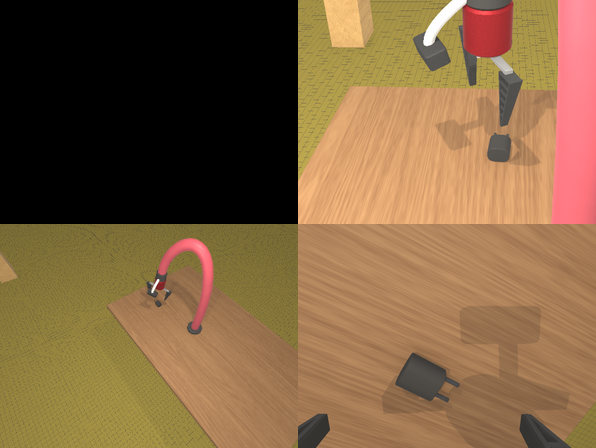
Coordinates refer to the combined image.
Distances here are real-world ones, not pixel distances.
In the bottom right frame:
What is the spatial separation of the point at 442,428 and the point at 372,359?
109mm

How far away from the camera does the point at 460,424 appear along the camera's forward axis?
214 mm

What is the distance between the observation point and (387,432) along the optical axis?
0.210 m

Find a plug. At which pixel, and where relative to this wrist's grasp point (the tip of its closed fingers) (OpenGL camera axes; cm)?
[423, 378], offset (-0.9, 0.8, -6.7)

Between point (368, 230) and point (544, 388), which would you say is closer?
point (368, 230)

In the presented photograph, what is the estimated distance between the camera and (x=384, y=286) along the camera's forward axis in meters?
0.166

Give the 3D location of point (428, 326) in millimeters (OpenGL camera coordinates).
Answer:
(-18, 9, -179)

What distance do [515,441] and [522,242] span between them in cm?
21.4

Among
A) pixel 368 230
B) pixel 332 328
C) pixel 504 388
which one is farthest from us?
pixel 504 388

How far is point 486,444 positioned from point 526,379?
93 mm

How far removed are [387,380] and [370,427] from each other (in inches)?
2.39

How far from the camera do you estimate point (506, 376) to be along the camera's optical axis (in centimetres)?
20.0

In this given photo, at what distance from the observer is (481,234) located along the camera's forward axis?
159 millimetres

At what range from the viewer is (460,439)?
0.220 metres

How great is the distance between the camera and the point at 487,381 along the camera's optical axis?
20.0cm

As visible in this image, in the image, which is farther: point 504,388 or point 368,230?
point 504,388

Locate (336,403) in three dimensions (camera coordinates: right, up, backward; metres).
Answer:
(-0.113, -0.068, -0.195)

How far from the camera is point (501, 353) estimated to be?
19.2 centimetres
